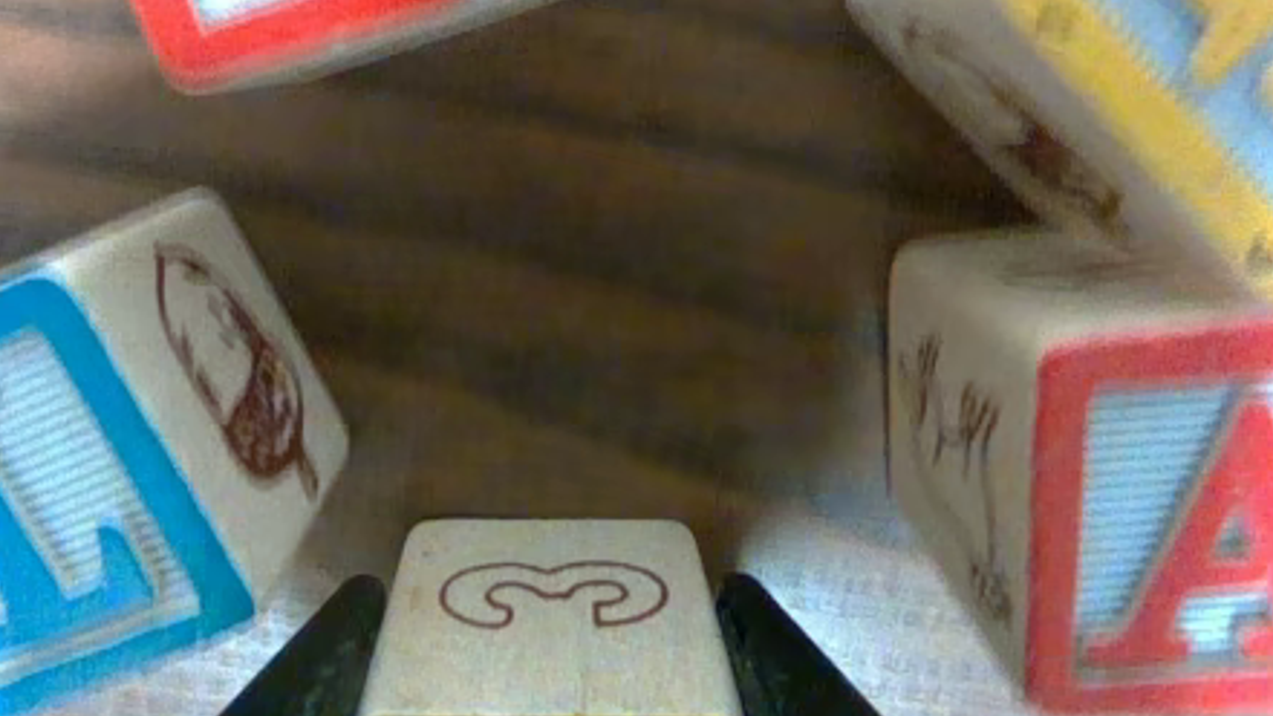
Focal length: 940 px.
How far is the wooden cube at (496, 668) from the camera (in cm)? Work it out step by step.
Real size ≈ 2.9 cm
Opposite edges: (370, 668), (728, 668)
Apparent size = 728 − 370 = 358 px
Depth = focal length × real size / apparent size = 940 × 2.9 / 358 = 7.6 cm
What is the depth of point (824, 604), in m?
0.10
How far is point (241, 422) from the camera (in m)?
0.07
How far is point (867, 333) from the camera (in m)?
0.09
